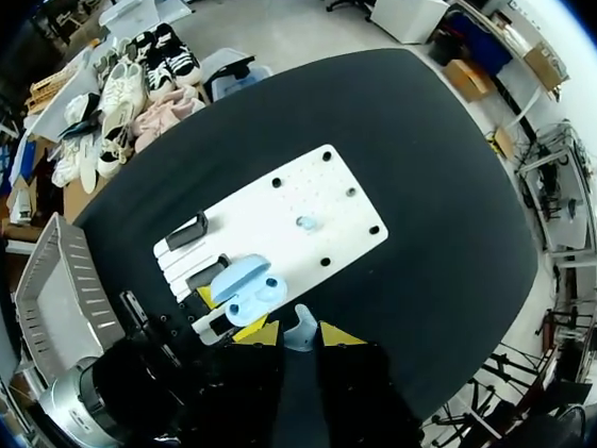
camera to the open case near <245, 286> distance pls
15.1 centimeters.
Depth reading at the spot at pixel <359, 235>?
29.2 centimeters.
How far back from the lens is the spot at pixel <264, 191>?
29.4 centimeters.
